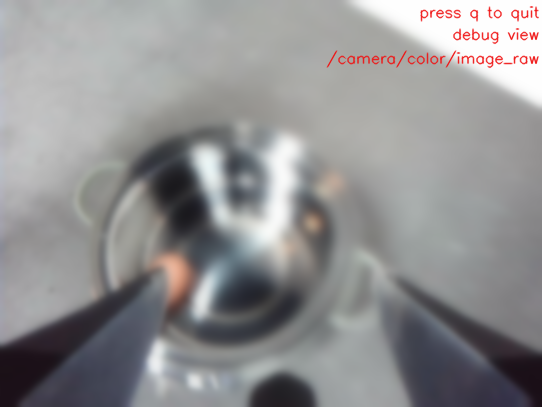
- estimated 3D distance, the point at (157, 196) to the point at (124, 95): 253 mm
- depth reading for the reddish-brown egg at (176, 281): 382 mm
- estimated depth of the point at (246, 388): 409 mm
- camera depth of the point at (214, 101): 553 mm
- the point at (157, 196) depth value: 375 mm
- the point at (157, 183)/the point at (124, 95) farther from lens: the point at (124, 95)
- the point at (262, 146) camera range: 358 mm
